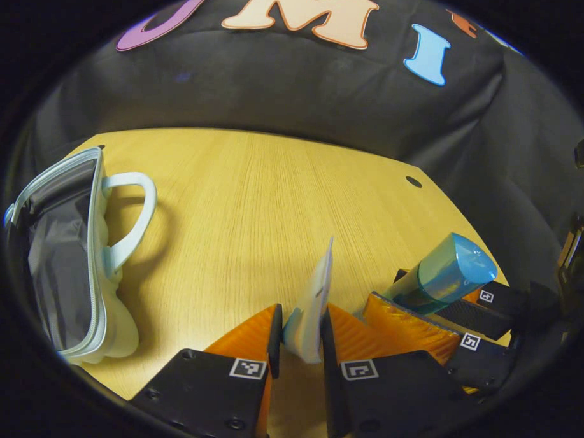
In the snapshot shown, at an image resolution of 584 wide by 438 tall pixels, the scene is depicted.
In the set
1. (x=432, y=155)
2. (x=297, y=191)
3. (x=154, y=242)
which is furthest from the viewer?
(x=432, y=155)

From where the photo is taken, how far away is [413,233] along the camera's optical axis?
0.973ft

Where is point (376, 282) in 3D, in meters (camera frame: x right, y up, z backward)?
(0.096, -0.083, -0.208)

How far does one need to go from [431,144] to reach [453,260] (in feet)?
2.15

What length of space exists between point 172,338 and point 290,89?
1.726ft

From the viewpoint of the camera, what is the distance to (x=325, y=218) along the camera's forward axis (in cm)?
27.6

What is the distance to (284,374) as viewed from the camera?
11.6 cm

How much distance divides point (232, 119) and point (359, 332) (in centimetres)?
51.7

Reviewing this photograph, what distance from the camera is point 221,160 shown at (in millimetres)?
341

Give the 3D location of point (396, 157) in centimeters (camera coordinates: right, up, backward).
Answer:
(32.6, 22.5, -55.7)

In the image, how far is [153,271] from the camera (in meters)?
0.16

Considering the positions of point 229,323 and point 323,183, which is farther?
point 323,183

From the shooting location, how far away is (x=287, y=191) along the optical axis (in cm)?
30.6

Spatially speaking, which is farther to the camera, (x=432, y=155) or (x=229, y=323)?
(x=432, y=155)

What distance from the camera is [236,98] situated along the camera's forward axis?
38.4 cm

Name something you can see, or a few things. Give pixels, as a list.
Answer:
- open suitcase (67, 259)
- cream tube (311, 303)

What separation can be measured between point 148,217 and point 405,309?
0.739ft

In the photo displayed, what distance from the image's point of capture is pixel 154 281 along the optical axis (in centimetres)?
15.5
